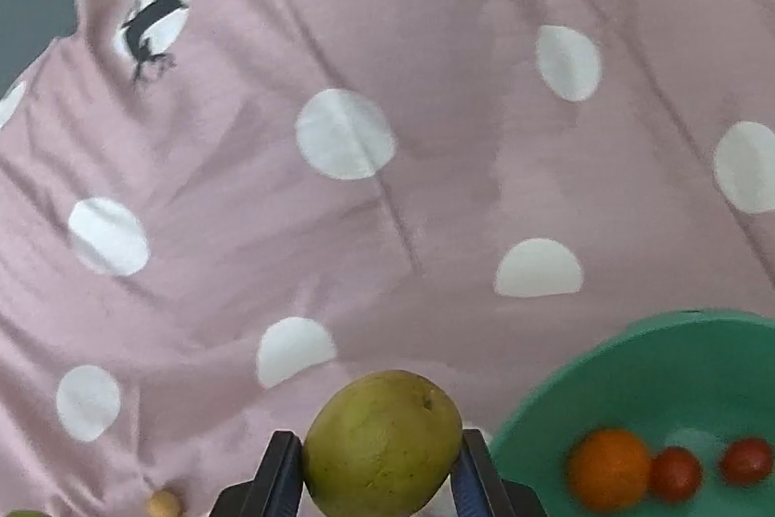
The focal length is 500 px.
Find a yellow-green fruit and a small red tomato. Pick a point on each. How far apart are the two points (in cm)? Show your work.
Yellow-green fruit: at (380, 448), depth: about 10.0 cm
Small red tomato: at (749, 459), depth: about 18.3 cm
Gap across the image: about 18.4 cm
Depth gap = 18.3 - 10.0 = 8.3 cm
Distance = sqrt(gap across the image^2 + depth gap^2) = sqrt(18.4^2 + 8.3^2) = 20.2 cm
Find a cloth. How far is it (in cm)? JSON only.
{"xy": [455, 115], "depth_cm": 34.5}
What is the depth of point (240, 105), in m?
0.312
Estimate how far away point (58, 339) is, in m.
0.379
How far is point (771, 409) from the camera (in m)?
0.186
